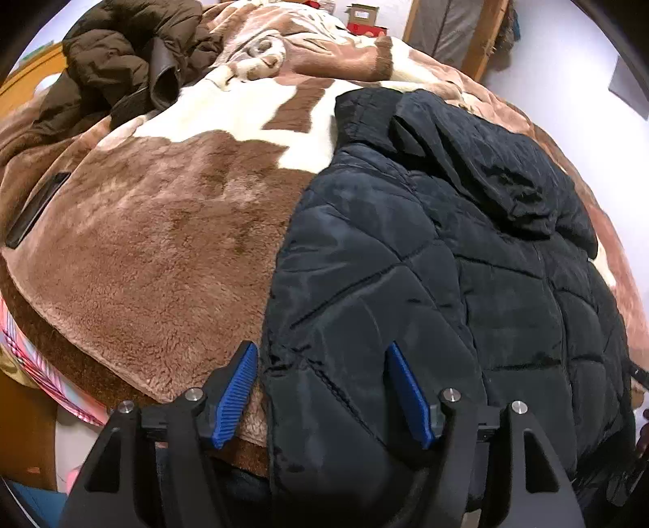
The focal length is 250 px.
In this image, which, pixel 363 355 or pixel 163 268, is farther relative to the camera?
pixel 163 268

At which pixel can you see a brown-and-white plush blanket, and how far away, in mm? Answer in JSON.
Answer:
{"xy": [162, 244], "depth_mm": 157}

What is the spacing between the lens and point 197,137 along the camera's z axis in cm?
26.7

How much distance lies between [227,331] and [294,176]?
166mm

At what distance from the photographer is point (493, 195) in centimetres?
21.1

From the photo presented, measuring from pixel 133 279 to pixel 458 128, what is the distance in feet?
1.209

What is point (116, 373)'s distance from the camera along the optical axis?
109 mm

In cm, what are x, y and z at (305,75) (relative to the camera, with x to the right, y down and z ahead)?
(-3.9, -51.2, 47.3)

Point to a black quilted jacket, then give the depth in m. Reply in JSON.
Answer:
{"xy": [446, 244], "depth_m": 0.162}

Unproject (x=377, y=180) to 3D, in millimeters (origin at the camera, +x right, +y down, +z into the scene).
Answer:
(43, -75, 175)

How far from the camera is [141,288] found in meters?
0.139

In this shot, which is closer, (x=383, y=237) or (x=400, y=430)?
(x=400, y=430)

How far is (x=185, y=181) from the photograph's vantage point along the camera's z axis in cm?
22.1

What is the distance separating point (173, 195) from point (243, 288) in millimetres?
140

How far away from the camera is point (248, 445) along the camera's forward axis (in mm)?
102

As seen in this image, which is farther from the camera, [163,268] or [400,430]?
[163,268]

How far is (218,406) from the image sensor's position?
2.74 inches

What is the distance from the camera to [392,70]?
480mm

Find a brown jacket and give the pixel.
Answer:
(121, 53)

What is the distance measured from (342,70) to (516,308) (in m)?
0.642
